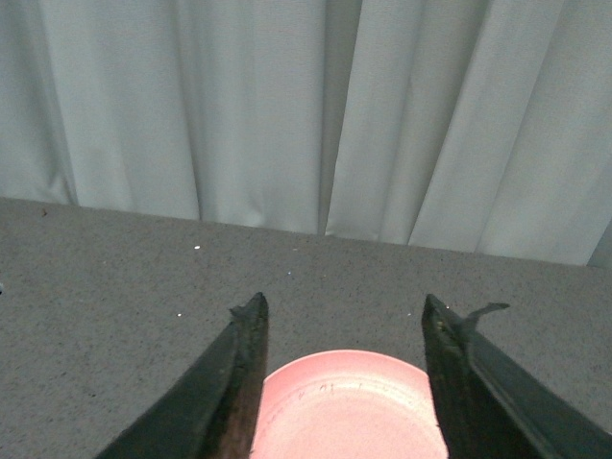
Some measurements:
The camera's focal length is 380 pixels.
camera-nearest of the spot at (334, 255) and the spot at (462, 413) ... the spot at (462, 413)
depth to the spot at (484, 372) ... 7.0 cm
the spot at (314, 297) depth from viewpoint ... 48.1 cm
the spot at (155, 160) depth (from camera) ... 56.6 cm
